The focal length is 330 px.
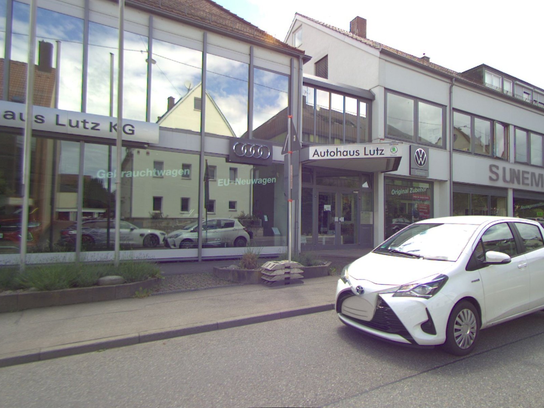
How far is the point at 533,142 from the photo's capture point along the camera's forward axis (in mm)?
18825

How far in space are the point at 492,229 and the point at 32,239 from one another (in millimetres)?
9081

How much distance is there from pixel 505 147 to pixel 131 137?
18303 millimetres

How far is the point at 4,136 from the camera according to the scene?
9862 millimetres

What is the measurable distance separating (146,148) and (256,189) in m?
10.7

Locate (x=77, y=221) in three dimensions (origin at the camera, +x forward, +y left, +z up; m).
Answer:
(8.12, 4.60, -0.41)

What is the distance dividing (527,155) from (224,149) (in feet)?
63.6

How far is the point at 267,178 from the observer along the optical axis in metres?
10.6

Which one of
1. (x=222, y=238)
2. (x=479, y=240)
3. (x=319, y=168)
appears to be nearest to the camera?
(x=479, y=240)

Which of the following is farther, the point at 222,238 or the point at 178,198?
the point at 178,198

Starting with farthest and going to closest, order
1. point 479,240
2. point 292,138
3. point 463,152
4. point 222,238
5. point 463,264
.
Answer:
point 463,152 → point 222,238 → point 292,138 → point 479,240 → point 463,264

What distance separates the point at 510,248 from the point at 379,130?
9.67m

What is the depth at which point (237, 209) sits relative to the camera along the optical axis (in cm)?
2040

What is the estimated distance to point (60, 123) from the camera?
782 centimetres

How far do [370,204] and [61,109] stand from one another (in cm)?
1019

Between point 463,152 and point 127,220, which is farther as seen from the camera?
point 127,220

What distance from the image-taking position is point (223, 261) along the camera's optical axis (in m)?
8.79

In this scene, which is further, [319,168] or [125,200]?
[125,200]

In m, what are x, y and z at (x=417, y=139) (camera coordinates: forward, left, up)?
(13.95, -6.17, 2.63)

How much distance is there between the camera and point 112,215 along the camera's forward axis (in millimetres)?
6497

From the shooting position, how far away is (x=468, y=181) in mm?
16063

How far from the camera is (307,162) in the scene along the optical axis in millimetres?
11604

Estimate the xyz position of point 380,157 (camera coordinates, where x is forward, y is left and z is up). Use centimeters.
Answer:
(1064, -350, 142)
